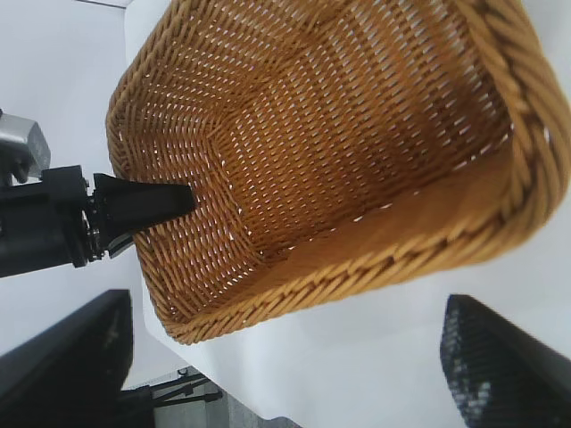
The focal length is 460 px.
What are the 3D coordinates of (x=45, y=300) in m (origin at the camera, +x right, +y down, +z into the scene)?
(-0.378, 0.151, 0.722)

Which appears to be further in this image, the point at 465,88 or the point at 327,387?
the point at 327,387

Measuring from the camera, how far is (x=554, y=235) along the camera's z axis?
25.4 cm

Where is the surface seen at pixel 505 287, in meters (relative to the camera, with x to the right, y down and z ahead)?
(0.130, 0.051, 0.278)

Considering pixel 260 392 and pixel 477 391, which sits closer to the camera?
pixel 477 391

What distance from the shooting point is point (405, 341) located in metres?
0.342

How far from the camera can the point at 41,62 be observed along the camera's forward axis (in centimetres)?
67.4

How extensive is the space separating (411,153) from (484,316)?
22.1 centimetres

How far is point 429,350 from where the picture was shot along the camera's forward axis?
326 millimetres

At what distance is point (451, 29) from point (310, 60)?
12.1 cm

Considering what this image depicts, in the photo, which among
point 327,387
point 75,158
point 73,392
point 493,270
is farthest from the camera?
point 75,158

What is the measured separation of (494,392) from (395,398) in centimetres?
28.4

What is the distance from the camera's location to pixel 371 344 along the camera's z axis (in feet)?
1.213

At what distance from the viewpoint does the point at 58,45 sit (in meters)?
0.686

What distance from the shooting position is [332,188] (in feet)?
1.209

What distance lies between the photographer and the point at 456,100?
0.945 ft

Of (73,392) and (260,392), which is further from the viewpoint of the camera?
(260,392)

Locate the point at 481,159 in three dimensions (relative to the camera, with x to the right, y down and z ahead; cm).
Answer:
(11.6, -2.6, 27.7)

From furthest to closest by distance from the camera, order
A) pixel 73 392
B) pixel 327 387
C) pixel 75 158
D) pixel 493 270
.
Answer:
1. pixel 75 158
2. pixel 327 387
3. pixel 493 270
4. pixel 73 392

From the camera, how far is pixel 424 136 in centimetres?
30.6

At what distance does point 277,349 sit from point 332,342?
9.1 cm

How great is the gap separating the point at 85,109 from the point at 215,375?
450mm
